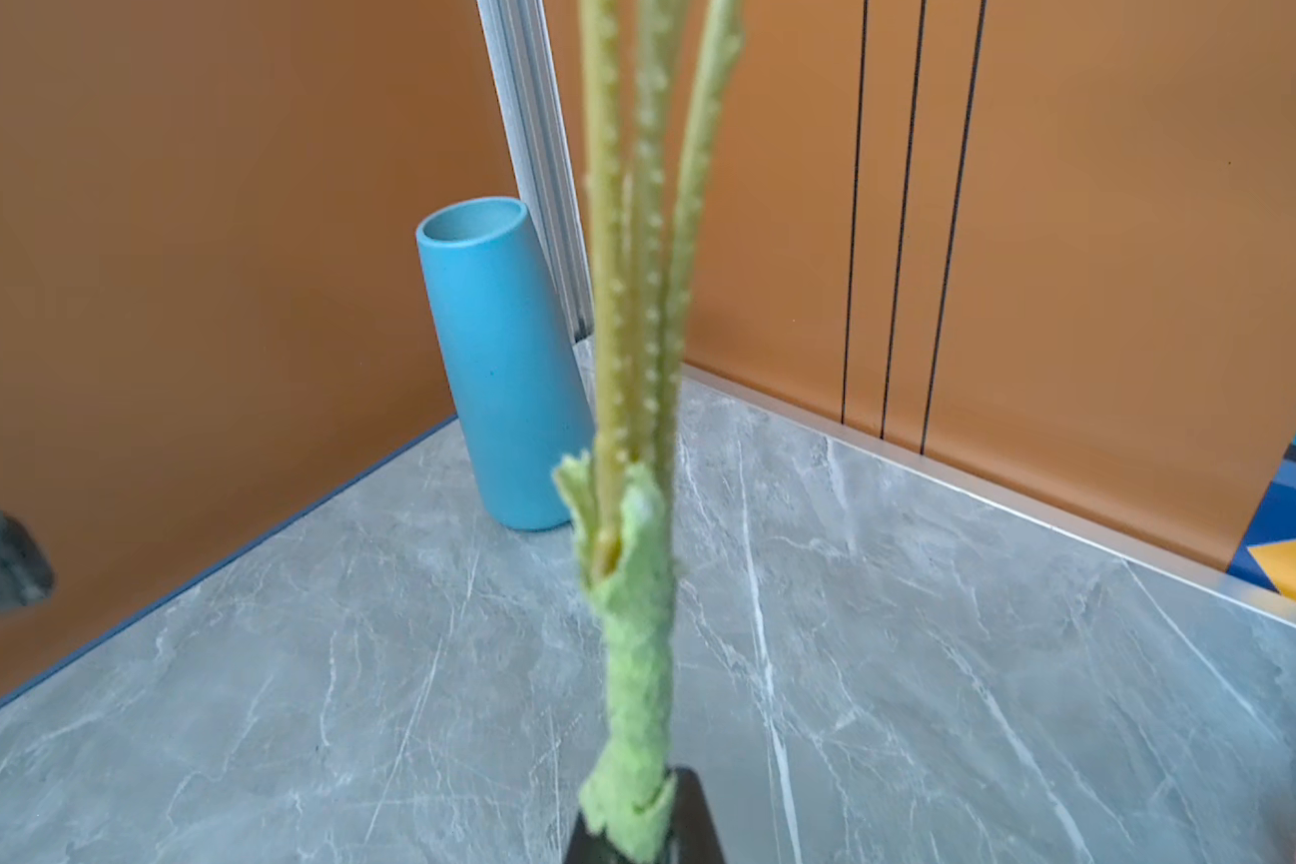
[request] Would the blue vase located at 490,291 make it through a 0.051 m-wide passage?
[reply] Nope.
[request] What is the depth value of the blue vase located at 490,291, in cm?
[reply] Approx. 40.5 cm.
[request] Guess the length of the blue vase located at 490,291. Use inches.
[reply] Approx. 8.7 in.
